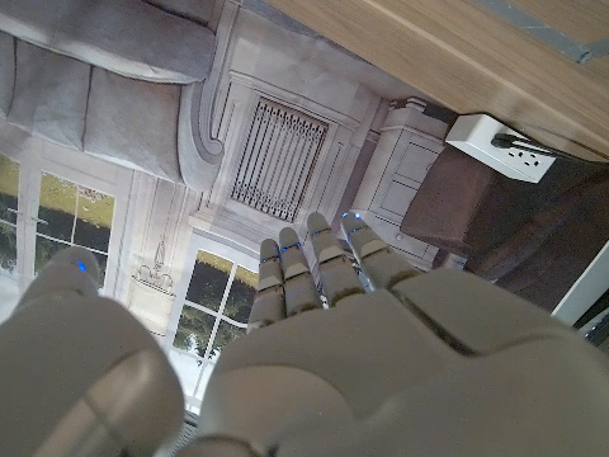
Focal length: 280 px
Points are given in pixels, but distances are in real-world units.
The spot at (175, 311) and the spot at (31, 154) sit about 41.6 centimeters from each other.
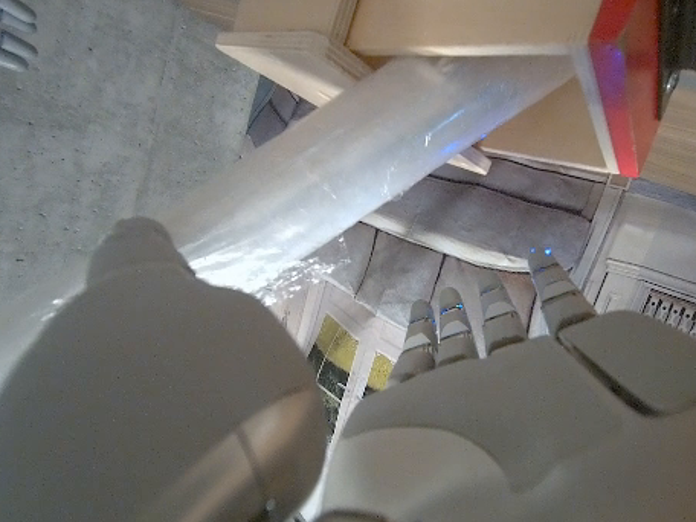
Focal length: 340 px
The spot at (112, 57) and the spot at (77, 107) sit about 11.4 centimeters from each other.
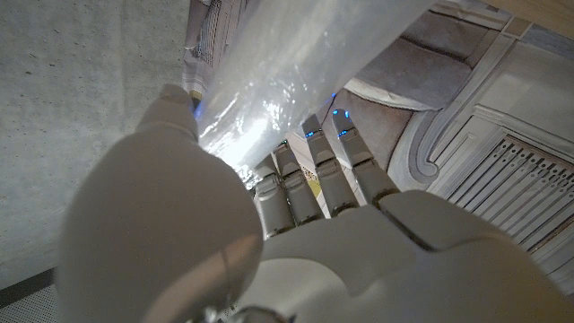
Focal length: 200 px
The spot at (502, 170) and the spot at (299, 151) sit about 40.3 centimeters from each other.
